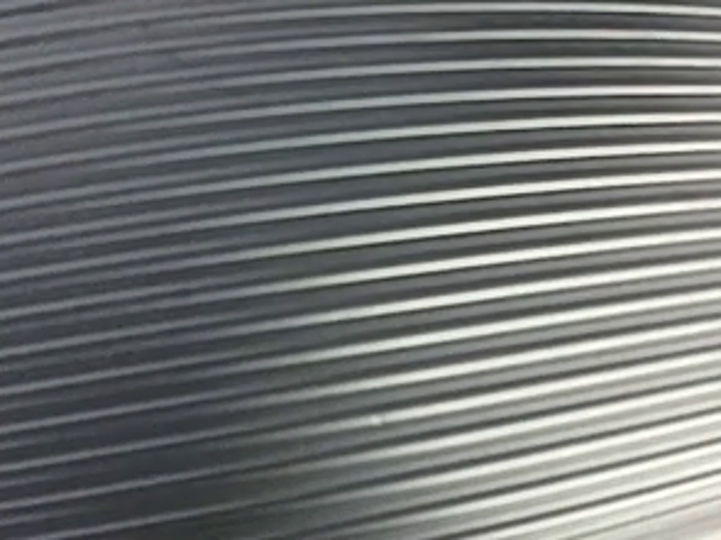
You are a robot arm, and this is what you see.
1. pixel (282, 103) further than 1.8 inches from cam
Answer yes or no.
Yes
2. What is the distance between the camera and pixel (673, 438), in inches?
I'd say 5 inches.
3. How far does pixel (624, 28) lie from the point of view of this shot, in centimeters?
About 12 centimeters.
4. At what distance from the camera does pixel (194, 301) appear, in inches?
Roughly 4 inches.
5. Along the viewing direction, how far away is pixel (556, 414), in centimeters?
Depth: 11 centimeters.
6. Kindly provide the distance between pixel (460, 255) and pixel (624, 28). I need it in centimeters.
Best guess: 5 centimeters.
